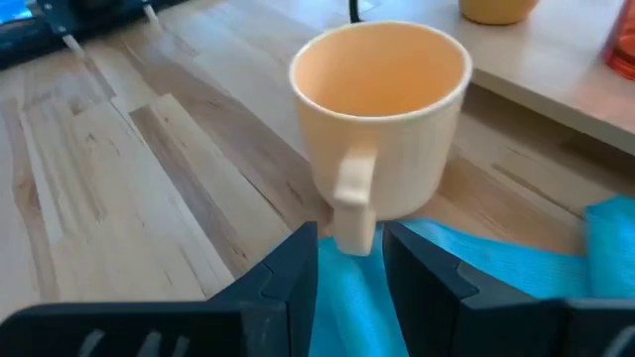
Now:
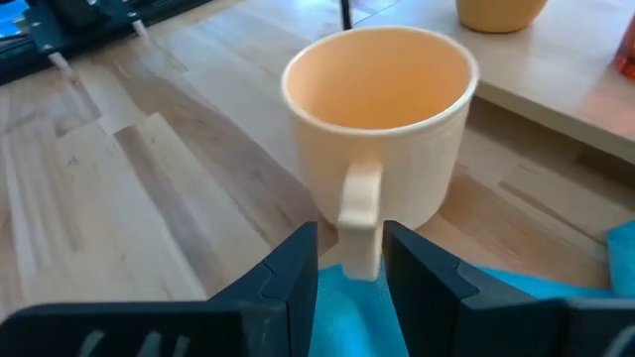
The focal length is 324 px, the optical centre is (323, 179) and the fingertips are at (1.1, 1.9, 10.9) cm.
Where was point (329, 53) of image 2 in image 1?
[334, 45]
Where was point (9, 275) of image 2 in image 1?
[37, 237]
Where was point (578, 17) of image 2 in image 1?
[572, 12]
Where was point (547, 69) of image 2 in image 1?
[540, 59]
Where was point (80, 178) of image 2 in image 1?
[98, 152]
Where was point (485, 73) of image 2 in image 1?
[482, 63]
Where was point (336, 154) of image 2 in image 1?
[338, 138]
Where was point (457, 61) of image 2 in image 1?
[453, 56]
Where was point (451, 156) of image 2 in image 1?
[445, 142]
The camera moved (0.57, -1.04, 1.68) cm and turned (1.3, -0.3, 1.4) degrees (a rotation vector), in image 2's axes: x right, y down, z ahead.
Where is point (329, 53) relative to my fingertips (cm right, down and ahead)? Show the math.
In image 1: (334, 45)
Lens distortion: small
Corrected for the turn = (334, 45) rotated by (-1.3, 0.3, -1.4) degrees = (332, 53)
Shift in x = 332 - 329 = 3 px, too small to triangulate
Depth by eye ≈ 17.4 cm
Right of the camera = (x - centre x) * depth / focal length = (329 - 323) * 17.4 / 324 = 0.3 cm
Down from the camera = (y - centre y) * depth / focal length = (53 - 179) * 17.4 / 324 = -6.8 cm
Offset = (right, down, depth) - fingertips = (0.3, -6.8, 17.4) - (1.1, 1.9, 10.9) = (-0.8, -8.7, 6.5) cm
Would the fingertips close on that exact spot? no
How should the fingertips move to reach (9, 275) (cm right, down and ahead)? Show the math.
In image 1: (37, 237)
Lens distortion: small
Corrected for the turn = (37, 237) rotated by (-1.3, 0.3, -1.4) degrees = (40, 251)
Shift in x = 40 - 9 = 31 px
Pixels from centre = 40 - 323 = -283 px
Depth = (focal length * move right - pixels from centre * move ahead) / shift = (324 * 0.57 - (-283) * 1.68) / 31 = (184.68 - (-475.44)) / 31 = 660.12 / 31 = 21.3 cm
Right of the camera ≈ -20.9 cm
Down from the camera ≈ 6.4 cm
Offset = (right, down, depth) - fingertips = (-20.9, 6.4, 21.3) - (1.1, 1.9, 10.9) = (-22.0, 4.5, 10.4) cm
Would the fingertips close on that exact spot? no
